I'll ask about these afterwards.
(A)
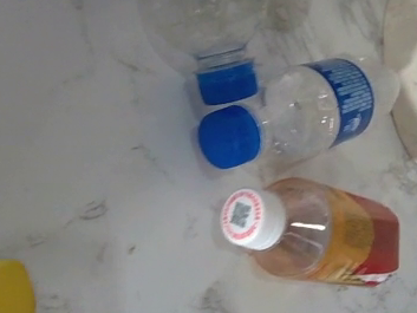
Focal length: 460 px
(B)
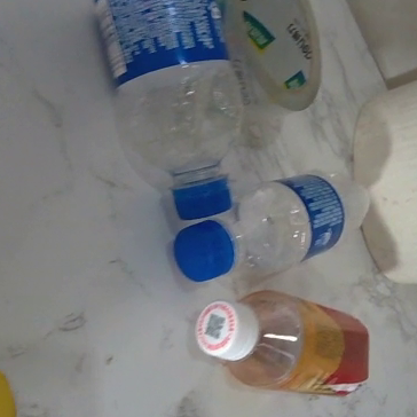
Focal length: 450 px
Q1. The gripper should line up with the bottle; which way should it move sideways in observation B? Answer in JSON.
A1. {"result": "right"}

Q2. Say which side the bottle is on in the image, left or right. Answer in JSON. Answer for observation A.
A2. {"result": "right"}

